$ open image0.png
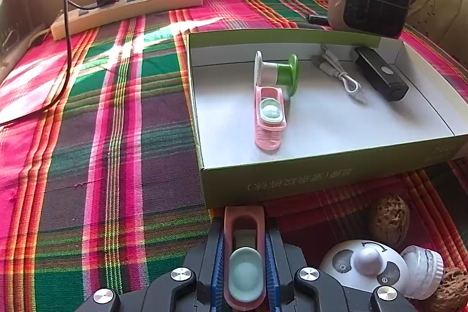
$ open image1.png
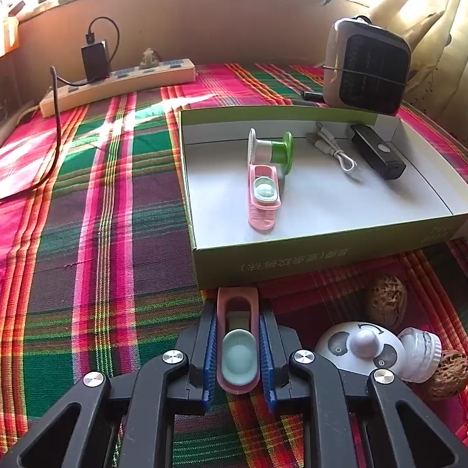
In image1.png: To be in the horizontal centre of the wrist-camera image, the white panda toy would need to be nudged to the left.
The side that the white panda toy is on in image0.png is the right.
